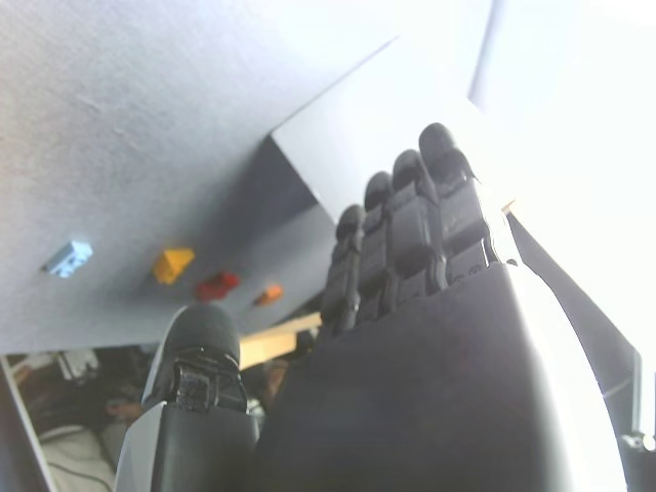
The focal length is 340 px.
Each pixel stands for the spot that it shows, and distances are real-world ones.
The distance from the spot at [351, 76] to the spot at [366, 106] is 3 centimeters.
The real-world distance between the spot at [226, 164] and the spot at [513, 128] is approximately 37 centimeters.
The spot at [151, 171] and the spot at [22, 189] are 8 centimeters apart.
From the look of it, the spot at [513, 128] is 45 centimeters from the camera.
The photo places the spot at [151, 171] at a depth of 25 centimeters.
Of the two, the spot at [22, 189] and the spot at [366, 106], the farther is the spot at [366, 106].
The spot at [93, 37] sits 16 centimeters from the camera.
Seen from the camera, the spot at [351, 76] lies at a depth of 29 centimeters.
